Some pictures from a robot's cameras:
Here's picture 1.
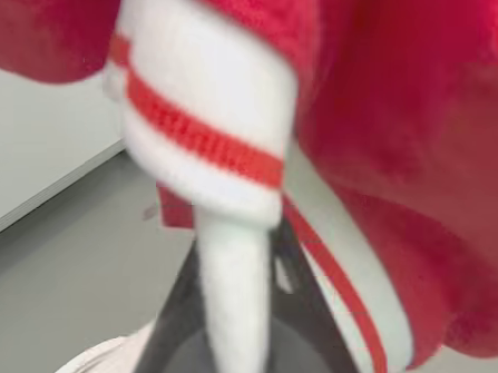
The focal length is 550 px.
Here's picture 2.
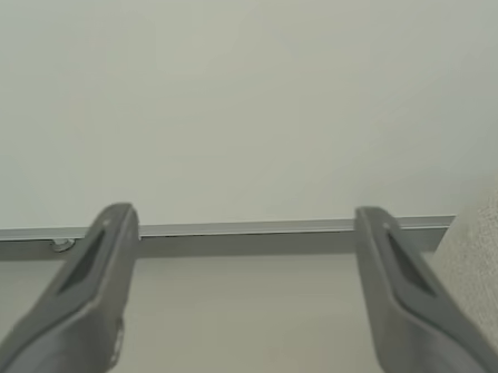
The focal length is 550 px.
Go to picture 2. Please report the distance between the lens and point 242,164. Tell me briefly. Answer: Looks like 0.675 m.
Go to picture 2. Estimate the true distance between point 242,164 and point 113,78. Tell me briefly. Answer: Close to 0.185 m.
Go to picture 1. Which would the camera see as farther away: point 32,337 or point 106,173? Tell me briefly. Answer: It would be point 106,173.
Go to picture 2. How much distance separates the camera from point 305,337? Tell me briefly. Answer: Roughly 0.664 m from the viewpoint.
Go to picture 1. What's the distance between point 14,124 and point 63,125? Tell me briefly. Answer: Close to 0.065 m.
